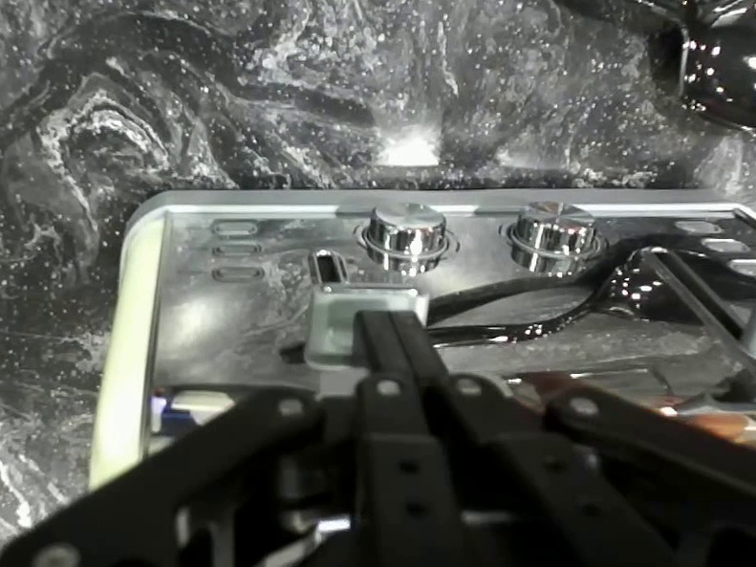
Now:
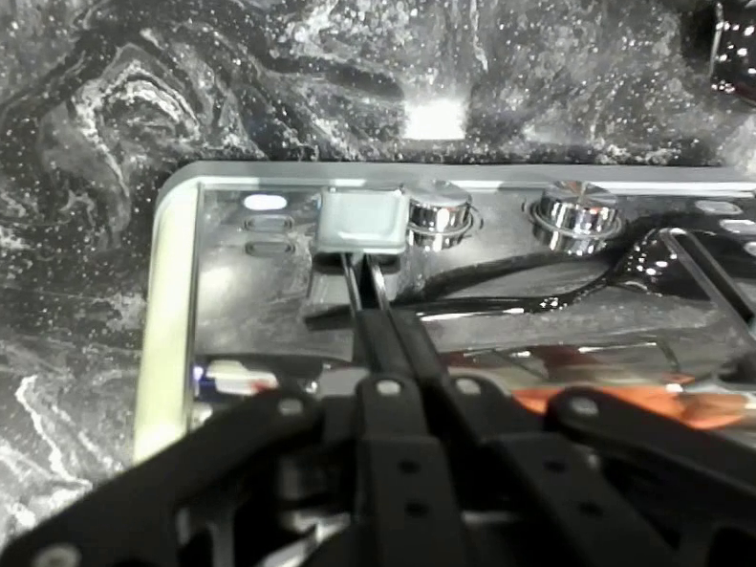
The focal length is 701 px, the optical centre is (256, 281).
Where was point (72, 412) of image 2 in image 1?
[40, 461]
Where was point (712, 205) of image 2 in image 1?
[693, 225]
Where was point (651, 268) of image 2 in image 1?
[635, 292]
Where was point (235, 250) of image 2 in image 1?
[202, 277]
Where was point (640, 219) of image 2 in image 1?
[622, 241]
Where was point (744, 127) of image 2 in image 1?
[718, 149]
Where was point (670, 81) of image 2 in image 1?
[642, 103]
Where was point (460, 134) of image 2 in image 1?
[433, 160]
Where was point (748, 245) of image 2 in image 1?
[732, 262]
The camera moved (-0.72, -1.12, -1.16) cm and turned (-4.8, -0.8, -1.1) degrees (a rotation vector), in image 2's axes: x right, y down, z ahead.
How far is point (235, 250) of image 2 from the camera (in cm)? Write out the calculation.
Same point in image 1: (202, 277)
Lens distortion: small
Corrected for the turn = (202, 277) rotated by (4.8, 0.8, 1.1) degrees = (212, 217)
Disparity in y = 217 − 250 = -33 px
Pixels from centre = 217 − 281 = -64 px
Depth = (focal length × move down − pixels from centre × move ahead) / disparity = (701 × (-1.12) − (-64) × (-1.16)) / (-33) = (-785.12 − 74.24) / (-33) = -859.36 / (-33) = 26.0 cm
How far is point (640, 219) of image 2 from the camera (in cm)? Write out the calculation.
Same point in image 1: (622, 241)
Lens distortion: small
Corrected for the turn = (622, 241) rotated by (4.8, 0.8, 1.1) degrees = (639, 188)
Disparity in y = 188 − 219 = -31 px
Pixels from centre = 188 − 281 = -93 px
Depth = (focal length × move down − pixels from centre × move ahead) / disparity = (701 × (-1.12) − (-93) × (-1.16)) / (-31) = (-785.12 − 107.88) / (-31) = -893 / (-31) = 28.8 cm
